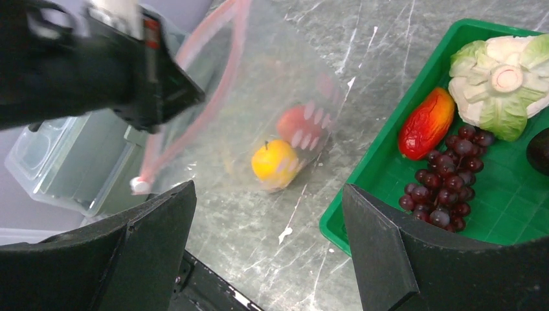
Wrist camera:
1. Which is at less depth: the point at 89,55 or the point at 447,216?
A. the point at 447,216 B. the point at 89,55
B
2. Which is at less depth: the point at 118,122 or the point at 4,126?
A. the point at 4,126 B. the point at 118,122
A
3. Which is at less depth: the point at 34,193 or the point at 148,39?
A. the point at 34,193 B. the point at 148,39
B
